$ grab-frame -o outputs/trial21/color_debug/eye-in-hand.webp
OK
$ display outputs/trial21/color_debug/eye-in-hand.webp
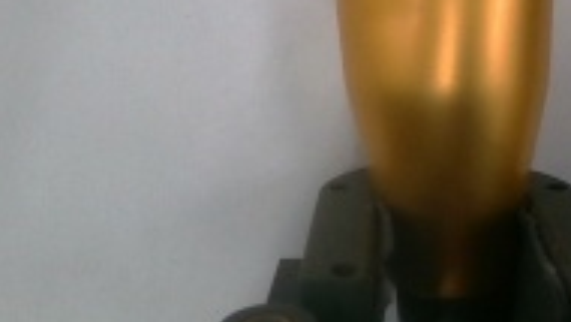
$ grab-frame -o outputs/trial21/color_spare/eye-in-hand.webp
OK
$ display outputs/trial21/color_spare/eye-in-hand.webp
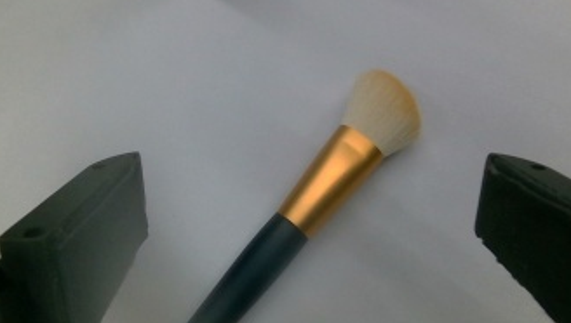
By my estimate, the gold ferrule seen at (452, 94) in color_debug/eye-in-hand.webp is seven centimetres from the camera.
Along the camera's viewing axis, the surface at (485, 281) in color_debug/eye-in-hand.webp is eight centimetres out.
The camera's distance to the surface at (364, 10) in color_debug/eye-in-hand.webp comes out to seven centimetres.
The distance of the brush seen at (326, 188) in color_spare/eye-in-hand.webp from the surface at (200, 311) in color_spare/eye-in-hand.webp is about seven centimetres.
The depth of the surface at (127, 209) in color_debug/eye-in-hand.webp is eleven centimetres.
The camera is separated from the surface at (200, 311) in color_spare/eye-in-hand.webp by fourteen centimetres.
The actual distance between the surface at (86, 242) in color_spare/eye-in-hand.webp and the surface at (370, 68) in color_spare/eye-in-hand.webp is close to fifteen centimetres.
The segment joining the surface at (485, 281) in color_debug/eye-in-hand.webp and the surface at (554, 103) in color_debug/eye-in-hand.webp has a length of four centimetres.
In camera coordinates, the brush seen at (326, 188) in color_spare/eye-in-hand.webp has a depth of fifteen centimetres.
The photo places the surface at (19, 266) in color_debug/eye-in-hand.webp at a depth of eleven centimetres.
